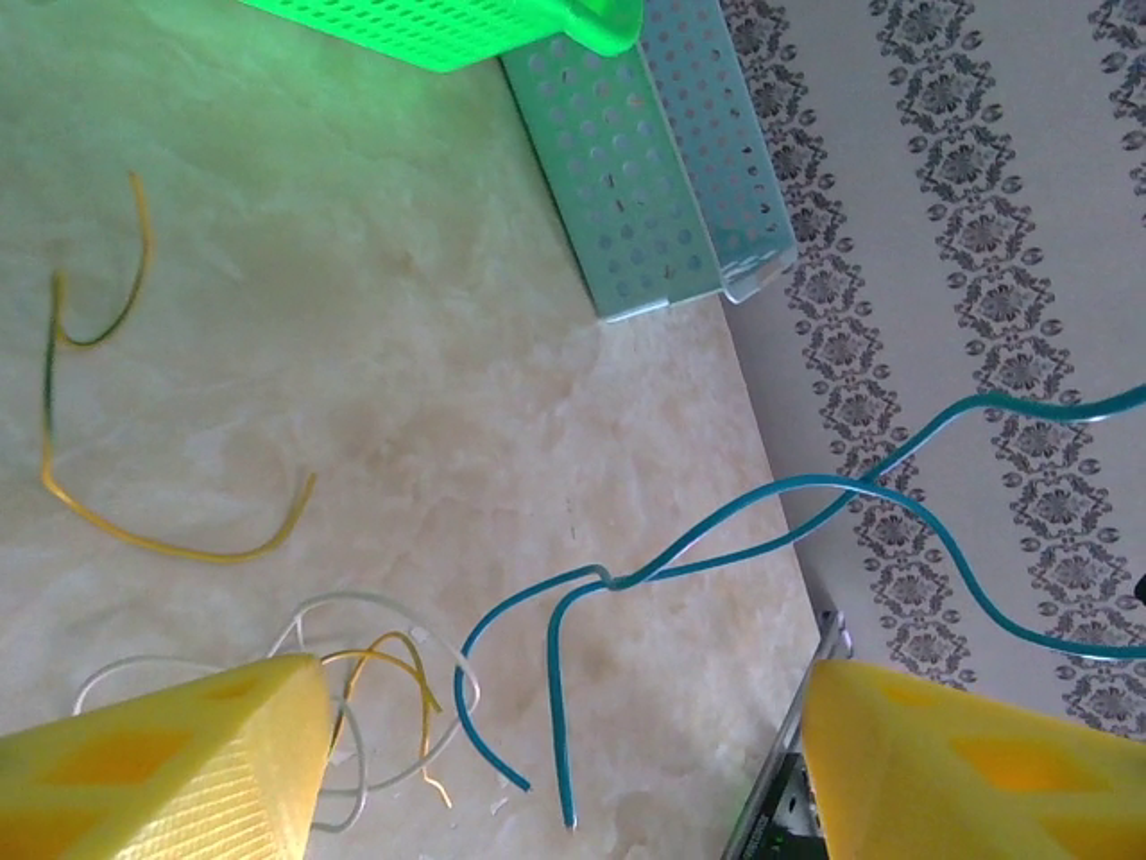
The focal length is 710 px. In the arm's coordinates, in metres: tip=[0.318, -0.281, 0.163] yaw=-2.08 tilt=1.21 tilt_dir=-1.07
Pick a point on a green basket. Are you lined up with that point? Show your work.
Green basket: at (432, 34)
Spot straight below the gripper: (73, 727)
Gap right in the picture ≈ 0.041 m
Gap up in the picture ≈ 0.270 m
Picture right, in the arm's axes = (cos(yaw), sin(yaw)) = (cos(-2.08), sin(-2.08)) = (-0.487, -0.873)
Picture up, in the arm's axes = (-sin(yaw), cos(yaw)) = (0.873, -0.487)
Move = gap right * picture right + gap up * picture up = 0.041 * (-0.487, -0.873) + 0.270 * (0.873, -0.487) = (0.216, -0.167) m
Goal = tip + move = (0.318, -0.281) + (0.216, -0.167) = (0.534, -0.448) m
Length of the move = sqrt(0.216^2 + (-0.167)^2) = 0.273 m
Lined up (within 0.02 m)? 0.273 >= 0.02, so no
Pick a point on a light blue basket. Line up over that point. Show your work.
Light blue basket: at (647, 135)
Spot straight below the gripper: (73, 727)
Gap right in the picture ≈ 0.158 m
Gap up in the picture ≈ 0.297 m
Picture right, in the arm's axes = (cos(yaw), sin(yaw)) = (cos(-2.08), sin(-2.08)) = (-0.487, -0.873)
Picture up, in the arm's axes = (-sin(yaw), cos(yaw)) = (0.873, -0.487)
Move = gap right * picture right + gap up * picture up = 0.158 * (-0.487, -0.873) + 0.297 * (0.873, -0.487) = (0.182, -0.283) m
Goal = tip + move = (0.318, -0.281) + (0.182, -0.283) = (0.500, -0.564) m
Length of the move = sqrt(0.182^2 + (-0.283)^2) = 0.336 m
Already lined up (within 0.02 m)? 0.336 >= 0.02, so no
